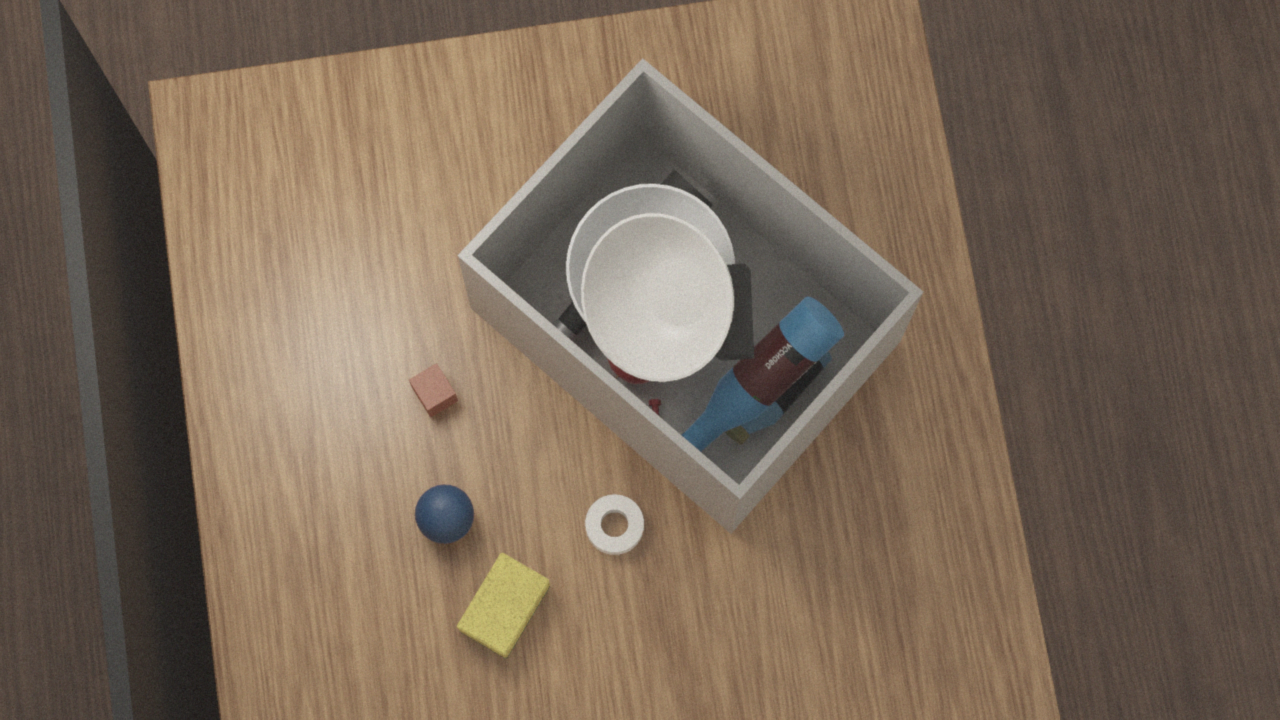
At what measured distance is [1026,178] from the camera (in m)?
3.61

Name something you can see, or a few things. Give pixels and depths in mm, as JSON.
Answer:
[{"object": "block", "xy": [433, 390], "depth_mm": 2677}]

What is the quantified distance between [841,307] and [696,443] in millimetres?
249

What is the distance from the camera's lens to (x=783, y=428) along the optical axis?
8.880 ft

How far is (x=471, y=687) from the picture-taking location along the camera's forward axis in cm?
263.7

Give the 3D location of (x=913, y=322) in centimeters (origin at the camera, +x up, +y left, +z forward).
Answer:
(4.4, -31.8, 274.0)

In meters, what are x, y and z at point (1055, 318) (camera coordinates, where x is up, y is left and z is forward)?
(0.063, -0.626, 3.554)

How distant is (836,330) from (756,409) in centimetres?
12.6

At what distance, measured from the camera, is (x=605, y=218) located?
2.62m

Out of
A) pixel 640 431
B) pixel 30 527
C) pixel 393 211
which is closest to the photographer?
pixel 640 431

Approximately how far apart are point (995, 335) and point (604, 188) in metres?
0.98

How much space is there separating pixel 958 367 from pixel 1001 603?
27.7cm

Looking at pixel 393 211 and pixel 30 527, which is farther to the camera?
pixel 30 527

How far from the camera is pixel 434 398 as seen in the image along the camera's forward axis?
267.5 centimetres

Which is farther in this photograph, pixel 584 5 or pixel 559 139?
pixel 584 5

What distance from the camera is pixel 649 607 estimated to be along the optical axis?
2660 millimetres

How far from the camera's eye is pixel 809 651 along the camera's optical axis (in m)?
2.65

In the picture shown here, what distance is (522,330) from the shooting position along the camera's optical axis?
2606mm
